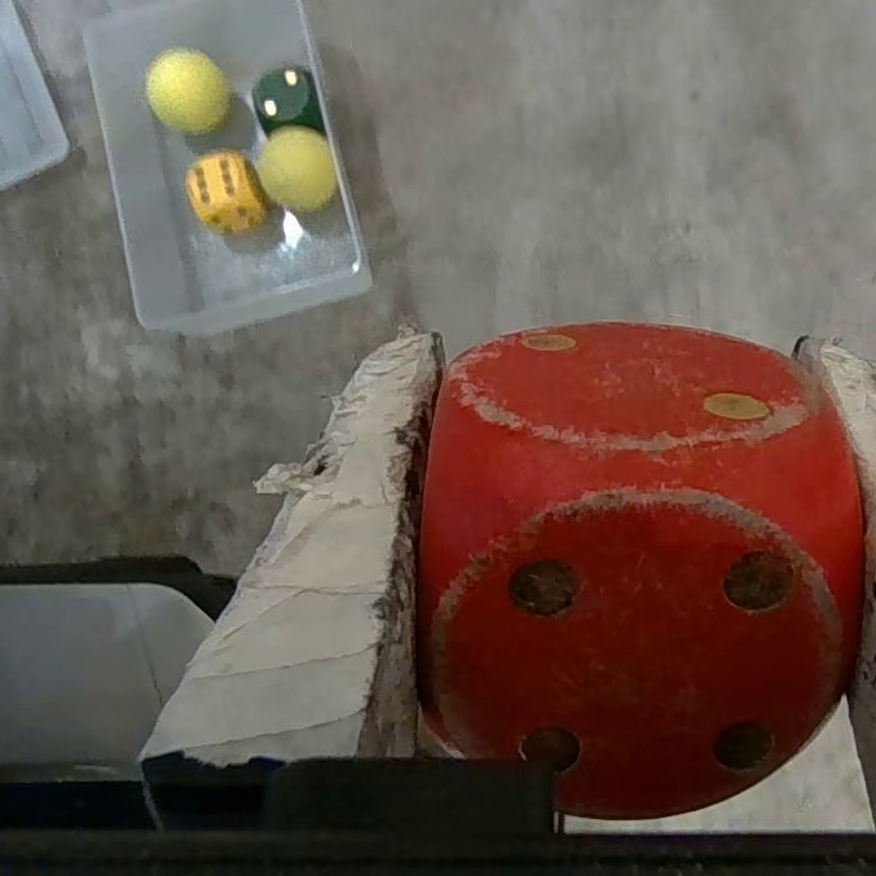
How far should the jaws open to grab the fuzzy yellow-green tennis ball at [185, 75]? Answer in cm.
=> 6.7
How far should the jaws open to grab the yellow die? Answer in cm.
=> 5.6
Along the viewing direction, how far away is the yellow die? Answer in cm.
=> 66.9
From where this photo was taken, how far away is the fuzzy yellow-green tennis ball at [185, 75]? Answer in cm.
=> 67.9
